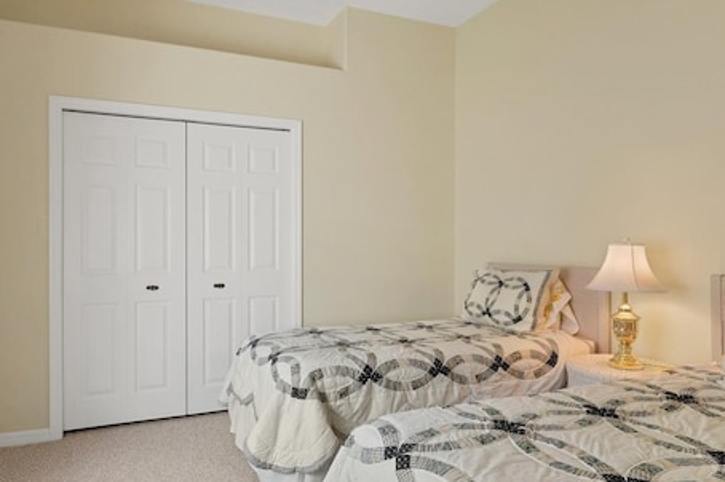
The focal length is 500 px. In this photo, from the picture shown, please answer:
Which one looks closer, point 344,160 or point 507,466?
point 507,466

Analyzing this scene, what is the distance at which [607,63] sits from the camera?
3077 mm

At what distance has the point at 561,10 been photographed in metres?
3.37

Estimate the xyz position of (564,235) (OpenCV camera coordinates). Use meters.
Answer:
(1.29, -0.03, 3.34)

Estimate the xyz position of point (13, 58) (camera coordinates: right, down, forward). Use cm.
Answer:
(-212, -111, 296)

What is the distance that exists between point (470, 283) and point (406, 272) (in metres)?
0.52

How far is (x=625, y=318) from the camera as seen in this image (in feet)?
8.77

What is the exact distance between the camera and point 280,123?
3.72 m

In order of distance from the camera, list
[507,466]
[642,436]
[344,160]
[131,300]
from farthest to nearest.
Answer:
[344,160] → [131,300] → [642,436] → [507,466]

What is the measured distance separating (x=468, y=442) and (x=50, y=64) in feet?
10.6

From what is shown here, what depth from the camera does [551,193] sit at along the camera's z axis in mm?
3434

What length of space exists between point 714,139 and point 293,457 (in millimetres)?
2480

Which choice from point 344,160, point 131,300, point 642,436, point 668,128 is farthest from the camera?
point 344,160

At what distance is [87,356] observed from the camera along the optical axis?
10.4ft

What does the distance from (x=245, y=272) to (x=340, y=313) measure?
81 centimetres

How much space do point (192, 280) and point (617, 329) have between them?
8.68 ft

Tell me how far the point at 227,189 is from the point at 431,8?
2113 mm

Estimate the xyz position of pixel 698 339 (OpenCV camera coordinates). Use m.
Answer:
(1.66, 0.49, 2.60)

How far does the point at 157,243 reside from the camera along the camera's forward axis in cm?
338

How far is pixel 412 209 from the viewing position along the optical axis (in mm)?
4169

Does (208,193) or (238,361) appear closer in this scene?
(238,361)

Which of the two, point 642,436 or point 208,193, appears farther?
point 208,193

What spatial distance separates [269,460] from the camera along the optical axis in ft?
7.14
